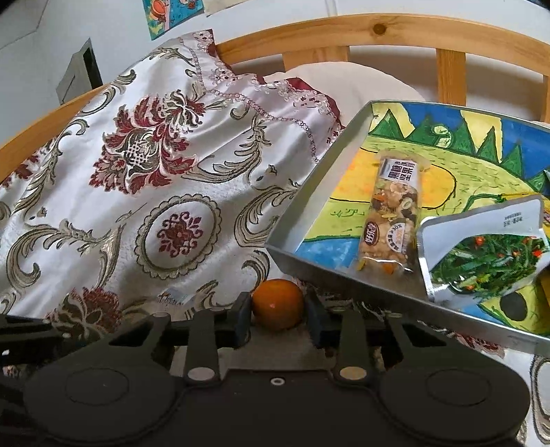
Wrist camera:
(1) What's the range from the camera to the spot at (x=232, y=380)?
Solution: 5.3 centimeters
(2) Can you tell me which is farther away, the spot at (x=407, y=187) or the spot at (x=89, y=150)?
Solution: The spot at (x=89, y=150)
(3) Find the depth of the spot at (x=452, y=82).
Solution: 27.0 centimeters
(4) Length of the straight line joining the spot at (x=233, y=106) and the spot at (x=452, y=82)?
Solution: 32.0 centimeters
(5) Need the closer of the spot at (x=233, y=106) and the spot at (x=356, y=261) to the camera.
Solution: The spot at (x=356, y=261)
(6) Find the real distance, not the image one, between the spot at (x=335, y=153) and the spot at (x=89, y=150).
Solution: 31.8 centimeters
